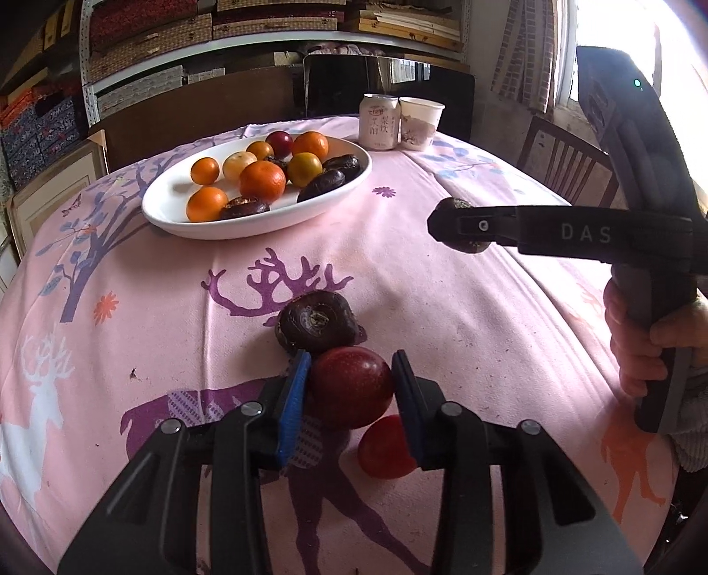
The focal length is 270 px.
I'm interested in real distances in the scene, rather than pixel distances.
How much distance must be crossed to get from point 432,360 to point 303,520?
11.2 centimetres

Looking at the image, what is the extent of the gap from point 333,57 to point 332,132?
731 mm

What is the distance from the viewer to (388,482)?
104mm

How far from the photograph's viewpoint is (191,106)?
0.750 meters

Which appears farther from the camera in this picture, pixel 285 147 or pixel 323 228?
pixel 285 147

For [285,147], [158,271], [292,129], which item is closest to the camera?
[158,271]

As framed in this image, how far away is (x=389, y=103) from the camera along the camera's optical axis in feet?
1.106

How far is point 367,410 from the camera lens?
0.101 metres

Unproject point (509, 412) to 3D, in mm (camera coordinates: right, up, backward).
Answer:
(90, -69, -124)

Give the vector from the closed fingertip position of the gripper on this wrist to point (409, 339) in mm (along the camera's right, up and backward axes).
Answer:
(36, 6, -30)

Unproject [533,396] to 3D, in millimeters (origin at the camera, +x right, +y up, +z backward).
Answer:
(111, -64, -128)

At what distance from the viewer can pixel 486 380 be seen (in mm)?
141

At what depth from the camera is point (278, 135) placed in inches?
12.25

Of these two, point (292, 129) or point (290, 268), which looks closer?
point (290, 268)

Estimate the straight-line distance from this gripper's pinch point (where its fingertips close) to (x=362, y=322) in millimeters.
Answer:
41

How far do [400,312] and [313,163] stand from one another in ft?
0.582

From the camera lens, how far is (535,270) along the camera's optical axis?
20.6 cm

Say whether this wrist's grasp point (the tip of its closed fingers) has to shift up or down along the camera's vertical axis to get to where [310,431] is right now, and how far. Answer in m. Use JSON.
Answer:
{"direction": "down", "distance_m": 0.034}

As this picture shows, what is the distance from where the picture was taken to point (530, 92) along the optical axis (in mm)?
818

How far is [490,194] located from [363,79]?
1002mm

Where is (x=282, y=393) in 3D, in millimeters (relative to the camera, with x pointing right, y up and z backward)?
(-23, -35, -87)

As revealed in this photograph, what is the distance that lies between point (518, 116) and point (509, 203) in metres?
1.289

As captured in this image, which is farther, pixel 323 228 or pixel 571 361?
pixel 323 228

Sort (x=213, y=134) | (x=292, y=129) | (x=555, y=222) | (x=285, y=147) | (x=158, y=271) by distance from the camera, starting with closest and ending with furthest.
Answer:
(x=555, y=222) → (x=158, y=271) → (x=285, y=147) → (x=292, y=129) → (x=213, y=134)

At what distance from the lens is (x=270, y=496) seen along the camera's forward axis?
0.096 metres

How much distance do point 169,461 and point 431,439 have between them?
0.074 metres

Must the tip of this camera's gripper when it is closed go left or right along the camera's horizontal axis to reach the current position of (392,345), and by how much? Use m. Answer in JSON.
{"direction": "right", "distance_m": 0.025}
